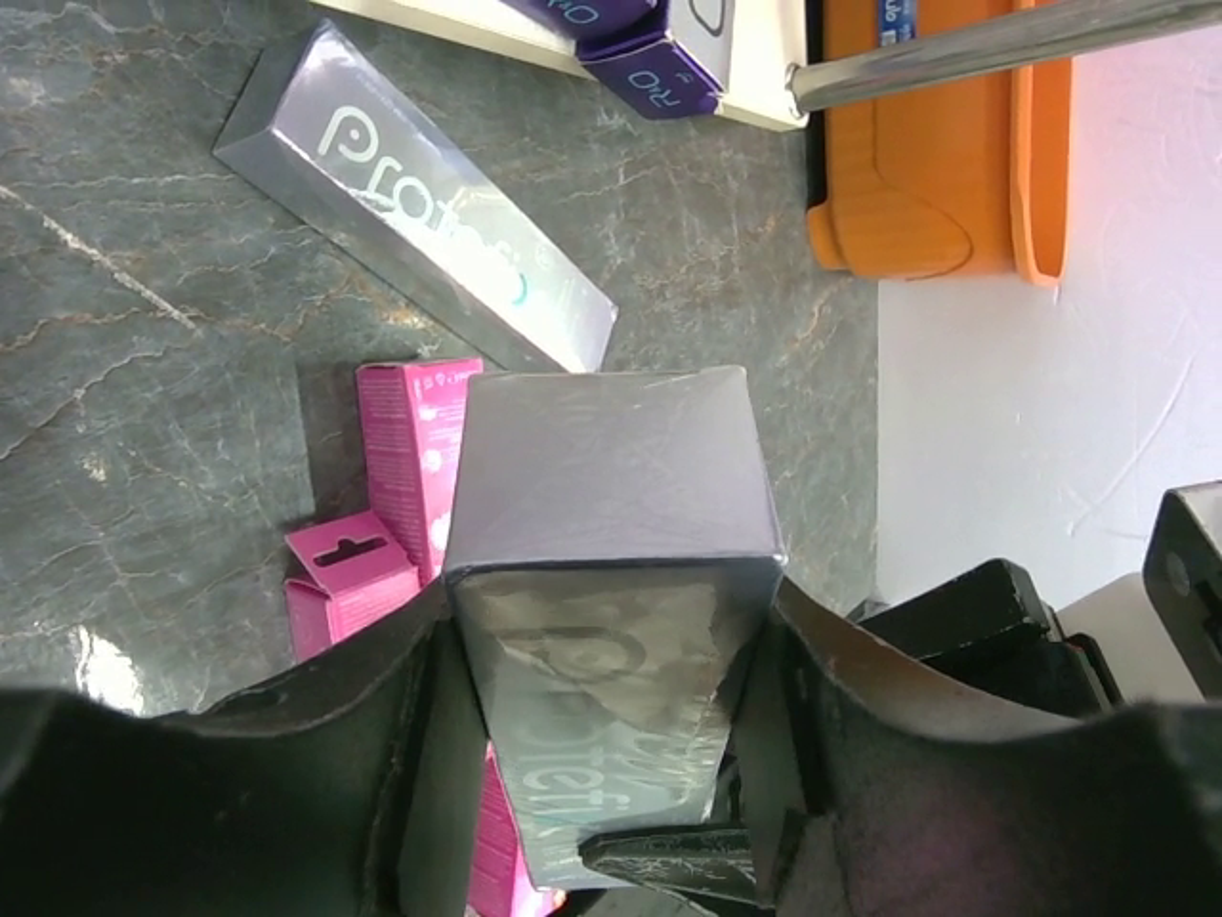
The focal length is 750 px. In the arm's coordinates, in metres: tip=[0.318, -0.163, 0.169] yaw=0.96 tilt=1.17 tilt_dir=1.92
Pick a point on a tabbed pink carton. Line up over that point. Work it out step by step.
Tabbed pink carton: pixel (363, 577)
Where the gripper would land: (223, 513)
Error right in the image ≈ 0.033 m
Error up in the image ≈ -0.023 m
Image right, in the arm's axes = (cos(yaw), sin(yaw)) = (cos(0.96), sin(0.96)) = (0.574, 0.819)
Image up, in the arm's axes = (-sin(yaw), cos(yaw)) = (-0.819, 0.574)
Move = error right * image right + error up * image up = 0.033 * (0.574, 0.819) + (-0.023) * (-0.819, 0.574) = (0.038, 0.014) m
Target = tip + move = (0.318, -0.163) + (0.038, 0.014) = (0.356, -0.149) m
Length of the move = sqrt(0.038^2 + 0.014^2) = 0.040 m
Lined up before the move (within 0.02 m)? 0.040 >= 0.02, so no
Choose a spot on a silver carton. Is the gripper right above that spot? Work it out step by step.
Silver carton: pixel (319, 132)
Where the gripper would land: (223, 513)
Error right in the image ≈ 0.011 m
Error up in the image ≈ 0.117 m
Image right, in the arm's axes = (cos(yaw), sin(yaw)) = (cos(0.96), sin(0.96)) = (0.574, 0.819)
Image up, in the arm's axes = (-sin(yaw), cos(yaw)) = (-0.819, 0.574)
Move = error right * image right + error up * image up = 0.011 * (0.574, 0.819) + 0.117 * (-0.819, 0.574) = (-0.090, 0.076) m
Target = tip + move = (0.318, -0.163) + (-0.090, 0.076) = (0.228, -0.087) m
Length of the move = sqrt((-0.090)^2 + 0.076^2) = 0.118 m
Lined up (within 0.02 m)? 0.118 >= 0.02, so no
